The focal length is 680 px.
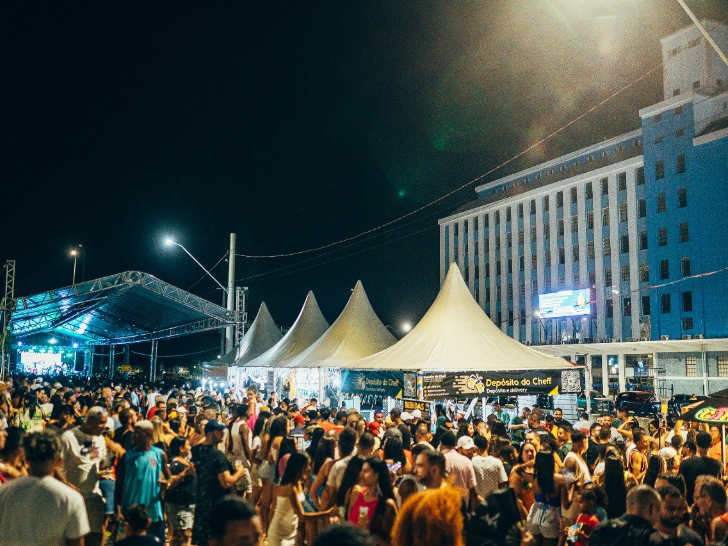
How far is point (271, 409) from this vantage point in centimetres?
1504

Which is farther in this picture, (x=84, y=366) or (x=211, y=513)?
(x=84, y=366)

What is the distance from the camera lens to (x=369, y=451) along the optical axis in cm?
692

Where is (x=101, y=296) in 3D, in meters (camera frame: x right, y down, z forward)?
(-12.27, 1.11, 31.54)

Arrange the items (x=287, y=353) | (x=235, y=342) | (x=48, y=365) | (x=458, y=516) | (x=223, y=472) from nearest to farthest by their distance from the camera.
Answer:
(x=458, y=516) < (x=223, y=472) < (x=287, y=353) < (x=235, y=342) < (x=48, y=365)

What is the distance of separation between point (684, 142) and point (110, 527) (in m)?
46.6

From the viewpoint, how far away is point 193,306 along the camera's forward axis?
3239 cm

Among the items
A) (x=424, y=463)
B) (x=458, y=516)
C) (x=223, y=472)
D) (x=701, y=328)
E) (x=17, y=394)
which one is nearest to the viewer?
(x=458, y=516)

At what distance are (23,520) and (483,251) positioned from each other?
66.9 meters

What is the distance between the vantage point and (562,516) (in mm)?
6884

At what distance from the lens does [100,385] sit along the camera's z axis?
22.2 metres

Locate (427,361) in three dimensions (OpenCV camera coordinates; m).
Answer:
(1.38, 1.94, 14.93)

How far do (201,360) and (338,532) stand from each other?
5773 centimetres

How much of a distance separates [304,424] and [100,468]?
458 centimetres

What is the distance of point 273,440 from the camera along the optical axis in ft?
27.2

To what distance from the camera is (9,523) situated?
3969mm

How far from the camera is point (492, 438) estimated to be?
10.5 metres

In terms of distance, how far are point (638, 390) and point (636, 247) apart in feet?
39.2

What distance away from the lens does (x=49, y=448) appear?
4114 millimetres

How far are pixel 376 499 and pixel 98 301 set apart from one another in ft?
101

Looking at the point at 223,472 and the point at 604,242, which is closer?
the point at 223,472

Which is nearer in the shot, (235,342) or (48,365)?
(235,342)

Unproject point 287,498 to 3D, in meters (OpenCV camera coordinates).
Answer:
(-0.71, 2.09, 6.28)
